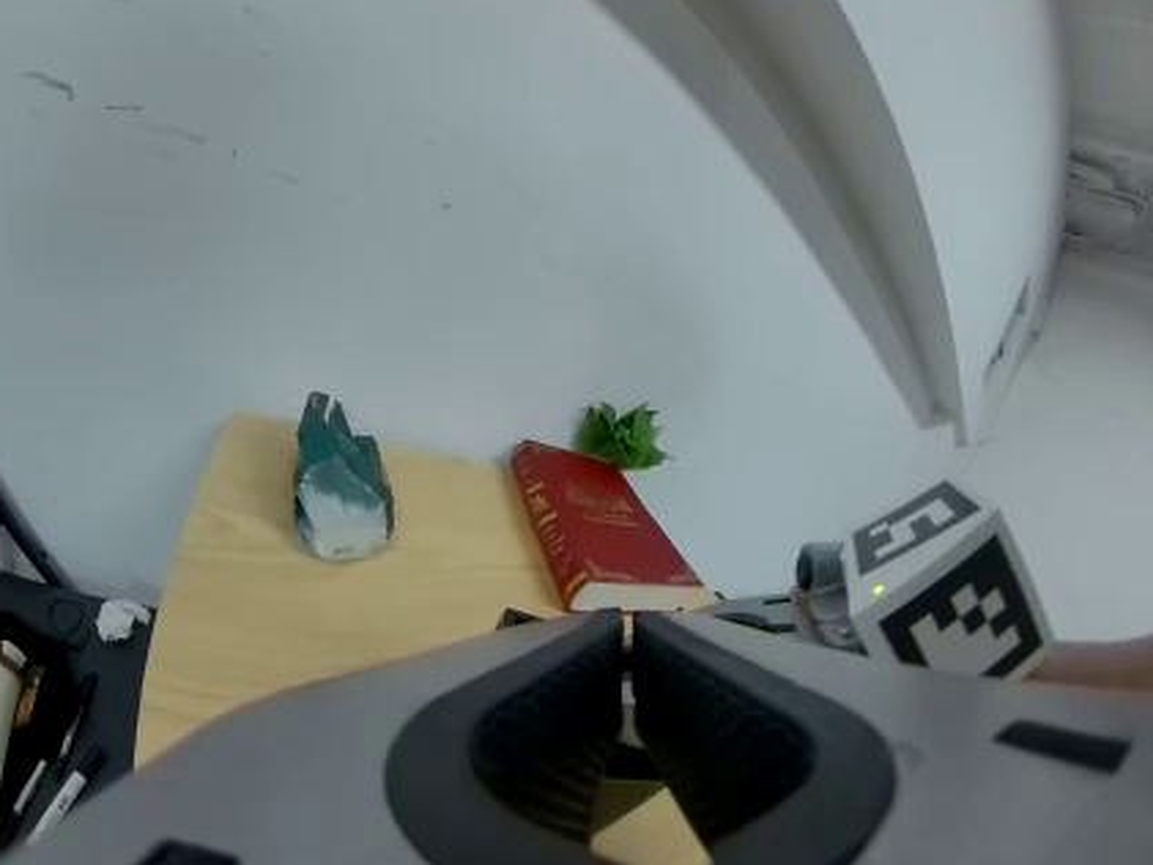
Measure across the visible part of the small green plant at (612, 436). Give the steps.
Actual span ≈ 13.6 cm
Endpoints: (579, 434), (656, 439)
Apparent span = sqrt((656 - 579)^2 + (439 - 434)^2) = 77 px
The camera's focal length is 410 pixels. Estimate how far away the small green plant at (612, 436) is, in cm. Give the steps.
Distance = focal length * actual span / apparent span = 410 * 13.6 / 77 = 72.4 cm
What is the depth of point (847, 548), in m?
0.170
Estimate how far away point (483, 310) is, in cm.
49.0
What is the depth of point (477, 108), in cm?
37.6
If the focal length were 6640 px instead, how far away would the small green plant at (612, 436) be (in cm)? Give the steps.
Distance = focal length * actual span / apparent span = 6640 * 13.6 / 77 = 1172.8 cm
